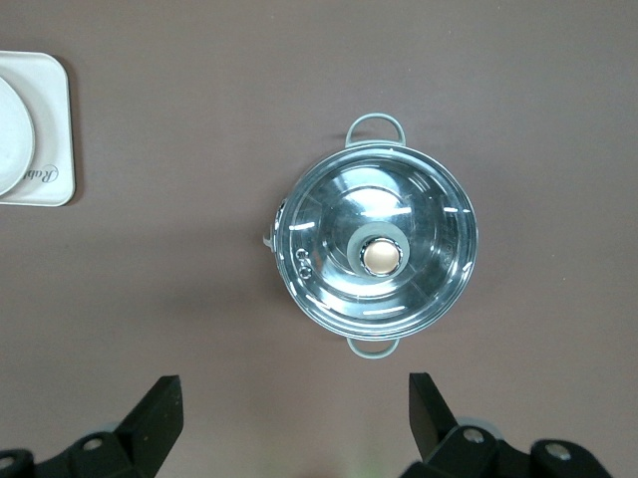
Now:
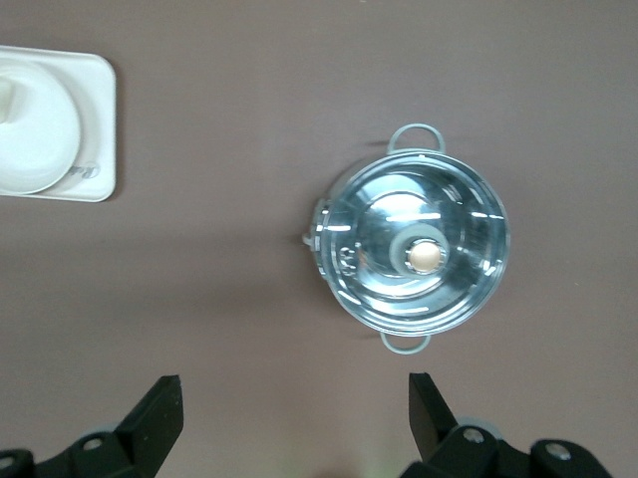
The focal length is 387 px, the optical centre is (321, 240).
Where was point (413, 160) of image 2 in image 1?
[371, 153]
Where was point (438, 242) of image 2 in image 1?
[395, 241]
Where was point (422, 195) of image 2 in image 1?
[390, 189]
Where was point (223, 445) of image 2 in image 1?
[199, 450]
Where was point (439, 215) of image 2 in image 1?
[409, 210]
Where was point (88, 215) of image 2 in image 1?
[49, 220]
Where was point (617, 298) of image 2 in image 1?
[608, 292]
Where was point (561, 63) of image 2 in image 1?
[540, 40]
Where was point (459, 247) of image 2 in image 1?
[432, 243]
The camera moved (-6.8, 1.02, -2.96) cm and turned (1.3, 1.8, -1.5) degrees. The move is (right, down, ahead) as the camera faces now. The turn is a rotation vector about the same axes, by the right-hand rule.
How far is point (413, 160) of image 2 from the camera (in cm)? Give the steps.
Match in image 1: (371, 153)
Lens distortion: small
Corrected for the turn = (371, 153) rotated by (-1.3, -1.8, 1.5) degrees = (361, 164)
Shift in x = 361 − 413 = -52 px
Pixels from centre = 361 − 321 = 40 px
Depth = (focal length × move right − pixels from centre × move ahead) ÷ shift = (387 × (-6.8) − 40 × (-2.96)) ÷ (-52) = (-2631.6 − (-118.4)) ÷ (-52) = -2513.2 ÷ (-52) = 48.3 cm
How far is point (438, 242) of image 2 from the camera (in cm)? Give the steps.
Match in image 1: (395, 241)
Lens distortion: small
Corrected for the turn = (395, 241) rotated by (-1.3, -1.8, 1.5) degrees = (382, 252)
Shift in x = 382 − 438 = -56 px
Pixels from centre = 382 − 321 = 61 px
Depth = (focal length × move right − pixels from centre × move ahead) ÷ shift = (387 × (-6.8) − 61 × (-2.96)) ÷ (-56) = (-2631.6 − (-180.56)) ÷ (-56) = -2451.04 ÷ (-56) = 43.8 cm
